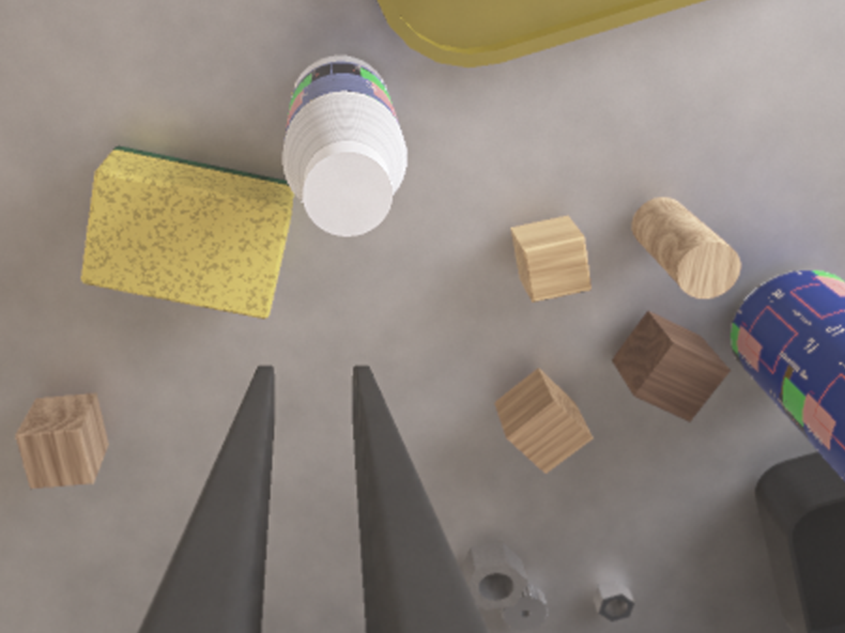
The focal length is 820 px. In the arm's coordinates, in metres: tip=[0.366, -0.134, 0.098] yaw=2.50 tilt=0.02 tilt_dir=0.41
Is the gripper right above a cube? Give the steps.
Cube: pixel (551, 258)
Where the gripper would land: (316, 197)
Offset right in the picture ≈ 0.110 m
Offset up in the picture ≈ -0.066 m
Picture right, in the arm's axes = (cos(yaw), sin(yaw)) = (cos(2.50), sin(2.50)) = (-0.801, 0.598)
Picture up, in the arm's axes = (-sin(yaw), cos(yaw)) = (-0.598, -0.801)
Move = offset right × picture right + offset up × picture up = 0.110 × (-0.801, 0.598) + (-0.066) × (-0.598, -0.801) = (-0.049, 0.119) m
Target = tip + move = (0.366, -0.134) + (-0.049, 0.119) = (0.317, -0.015) m
Length of the move = √((-0.049)² + 0.119²) = 0.129 m
Lined up (within 0.02 m)? 0.129 ≥ 0.02, so no
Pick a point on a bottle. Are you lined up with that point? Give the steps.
Bottle: pixel (342, 145)
Where the gripper would land: (316, 197)
Offset right in the picture ≈ 0.008 m
Offset up in the picture ≈ 0.016 m
Picture right, in the arm's axes = (cos(yaw), sin(yaw)) = (cos(2.50), sin(2.50)) = (-0.801, 0.598)
Picture up, in the arm's axes = (-sin(yaw), cos(yaw)) = (-0.598, -0.801)
Move = offset right × picture right + offset up × picture up = 0.008 × (-0.801, 0.598) + 0.016 × (-0.598, -0.801) = (-0.016, -0.008) m
Target = tip + move = (0.366, -0.134) + (-0.016, -0.008) = (0.350, -0.142) m
Length of the move = √((-0.016)² + (-0.008)²) = 0.018 m
Lined up (within 0.02 m)? 0.018 < 0.02, so yes
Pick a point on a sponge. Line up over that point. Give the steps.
Sponge: pixel (186, 231)
Where the gripper would land: (316, 197)
Offset right in the picture ≈ -0.061 m
Offset up in the picture ≈ -0.049 m
Picture right, in the arm's axes = (cos(yaw), sin(yaw)) = (cos(2.50), sin(2.50)) = (-0.801, 0.598)
Picture up, in the arm's axes = (-sin(yaw), cos(yaw)) = (-0.598, -0.801)
Move = offset right × picture right + offset up × picture up = -0.061 × (-0.801, 0.598) + (-0.049) × (-0.598, -0.801) = (0.078, 0.003) m
Target = tip + move = (0.366, -0.134) + (0.078, 0.003) = (0.444, -0.131) m
Length of the move = √(0.078² + 0.003²) = 0.078 m
Lined up already (within 0.02 m)? 0.078 ≥ 0.02, so no
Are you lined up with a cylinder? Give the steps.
Cylinder: pixel (686, 248)
Where the gripper would land: (316, 197)
Offset right in the picture ≈ 0.161 m
Offset up in the picture ≈ -0.050 m
Picture right, in the arm's axes = (cos(yaw), sin(yaw)) = (cos(2.50), sin(2.50)) = (-0.801, 0.598)
Picture up, in the arm's axes = (-sin(yaw), cos(yaw)) = (-0.598, -0.801)
Move = offset right × picture right + offset up × picture up = 0.161 × (-0.801, 0.598) + (-0.050) × (-0.598, -0.801) = (-0.099, 0.136) m
Target = tip + move = (0.366, -0.134) + (-0.099, 0.136) = (0.267, 0.002) m
Length of the move = √((-0.099)² + 0.136²) = 0.168 m
Lined up (within 0.02 m)? 0.168 ≥ 0.02, so no
